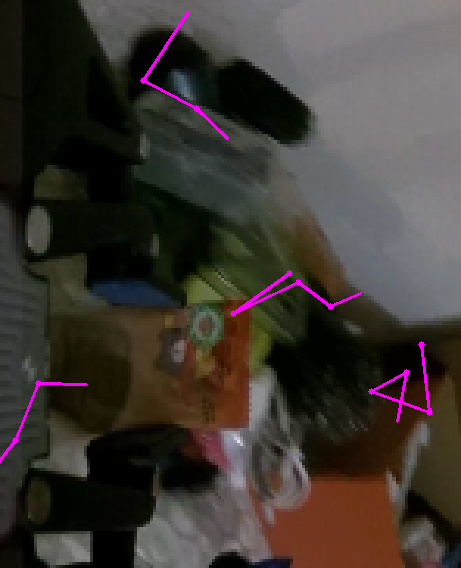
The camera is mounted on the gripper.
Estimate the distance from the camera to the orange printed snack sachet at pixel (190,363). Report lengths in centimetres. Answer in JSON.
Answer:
{"answer_cm": 14.7}
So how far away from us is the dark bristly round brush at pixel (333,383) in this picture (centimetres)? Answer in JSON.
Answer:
{"answer_cm": 27.4}
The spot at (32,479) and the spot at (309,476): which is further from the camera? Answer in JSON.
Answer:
{"answer": "spot at (309,476)"}
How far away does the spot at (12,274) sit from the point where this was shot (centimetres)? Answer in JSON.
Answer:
{"answer_cm": 6.1}
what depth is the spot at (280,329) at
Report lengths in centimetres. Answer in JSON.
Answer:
{"answer_cm": 23.3}
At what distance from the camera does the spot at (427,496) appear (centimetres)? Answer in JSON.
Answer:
{"answer_cm": 42.0}
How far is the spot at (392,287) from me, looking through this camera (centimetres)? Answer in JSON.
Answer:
{"answer_cm": 42.5}
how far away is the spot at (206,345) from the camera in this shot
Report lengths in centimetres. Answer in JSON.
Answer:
{"answer_cm": 15.1}
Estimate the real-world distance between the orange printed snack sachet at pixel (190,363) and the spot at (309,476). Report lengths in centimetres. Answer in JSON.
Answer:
{"answer_cm": 17.1}
